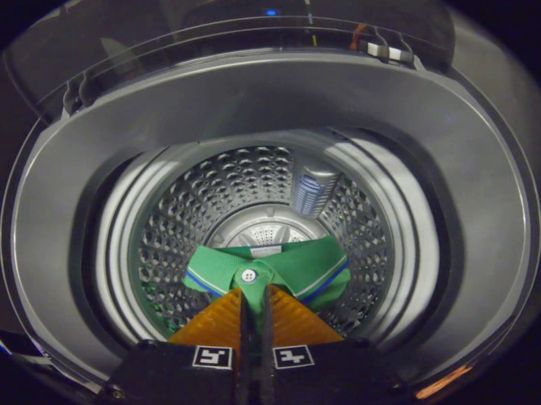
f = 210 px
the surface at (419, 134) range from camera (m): 0.13
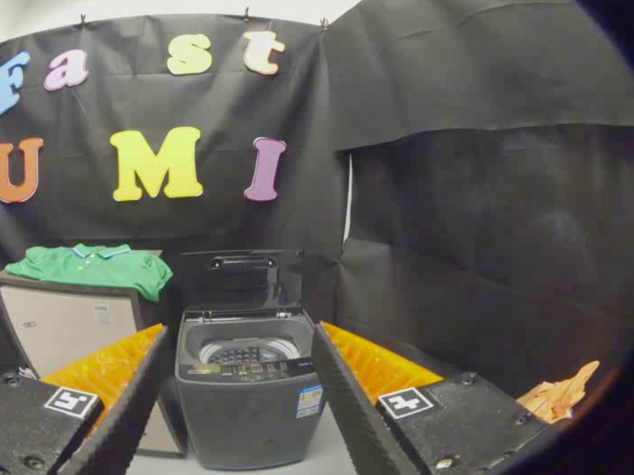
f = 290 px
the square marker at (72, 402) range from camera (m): 0.05
